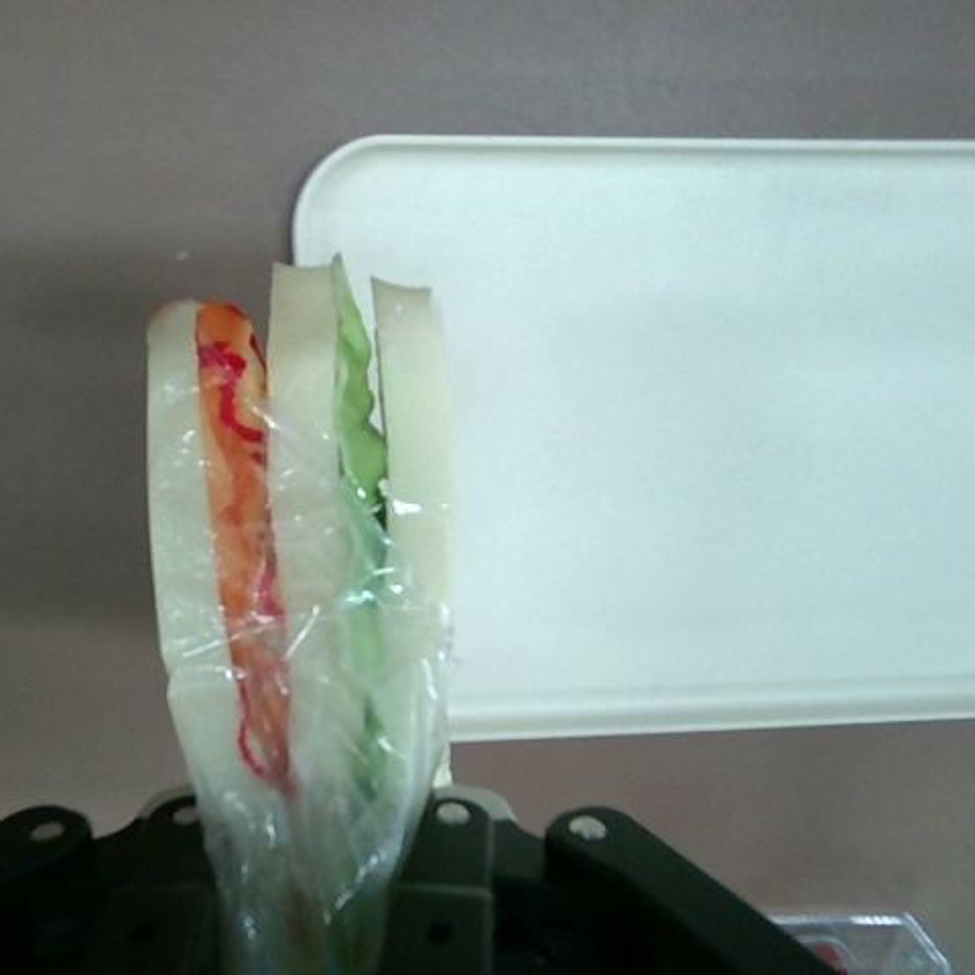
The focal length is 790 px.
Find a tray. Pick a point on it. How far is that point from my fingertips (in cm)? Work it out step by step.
Where the fingertips would meet: pixel (341, 750), depth ~ 16.3 cm
Tray: pixel (748, 364), depth ~ 32.7 cm
Ahead = object depth - fingertip depth = 32.7 - 16.3 = 16.4 cm
Right of the fingertips ~ 15.7 cm
Down from the fingertips ~ -10.8 cm
Straight-line distance = sqrt(ahead**2 + right**2 + down**2) = sqrt(16.4**2 + 15.7**2 + (-10.8)**2) = 25.1 cm
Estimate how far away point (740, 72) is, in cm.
28.7
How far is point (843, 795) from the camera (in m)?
0.42
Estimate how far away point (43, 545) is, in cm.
34.0
